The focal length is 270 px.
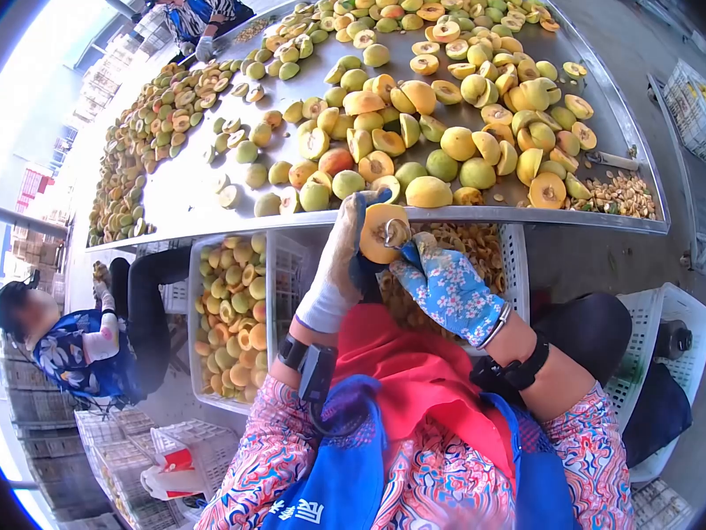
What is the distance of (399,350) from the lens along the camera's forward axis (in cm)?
44.6

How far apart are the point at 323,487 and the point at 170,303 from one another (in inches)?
37.87

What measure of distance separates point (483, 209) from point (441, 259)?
0.466 feet

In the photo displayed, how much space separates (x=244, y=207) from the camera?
22.56 inches

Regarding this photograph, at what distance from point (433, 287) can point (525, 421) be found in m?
0.182

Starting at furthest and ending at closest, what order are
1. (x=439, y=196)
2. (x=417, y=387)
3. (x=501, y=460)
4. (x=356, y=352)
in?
(x=356, y=352), (x=439, y=196), (x=417, y=387), (x=501, y=460)

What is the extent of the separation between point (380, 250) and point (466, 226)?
1.601 ft

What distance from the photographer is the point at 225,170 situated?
630 millimetres

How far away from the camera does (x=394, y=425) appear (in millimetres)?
243

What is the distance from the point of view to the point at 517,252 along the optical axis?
1.601 feet

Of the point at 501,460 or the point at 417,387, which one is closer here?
the point at 501,460

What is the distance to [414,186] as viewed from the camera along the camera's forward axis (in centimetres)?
38.5

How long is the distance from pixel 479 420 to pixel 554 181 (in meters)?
0.360

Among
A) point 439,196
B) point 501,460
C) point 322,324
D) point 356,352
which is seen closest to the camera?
point 501,460

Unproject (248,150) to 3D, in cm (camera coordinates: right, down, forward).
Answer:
(-24.2, -26.4, 55.1)

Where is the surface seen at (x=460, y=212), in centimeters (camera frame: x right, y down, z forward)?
(14.9, -7.5, 35.2)

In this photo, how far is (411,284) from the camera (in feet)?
0.925

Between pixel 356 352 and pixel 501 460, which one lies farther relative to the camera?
pixel 356 352

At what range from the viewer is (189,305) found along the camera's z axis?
0.768 metres

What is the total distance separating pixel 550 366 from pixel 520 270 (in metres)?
0.302

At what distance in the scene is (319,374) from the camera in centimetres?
27.7

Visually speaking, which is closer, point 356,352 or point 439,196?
point 439,196

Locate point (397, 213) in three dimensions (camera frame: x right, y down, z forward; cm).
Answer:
(4.9, -5.8, 29.8)
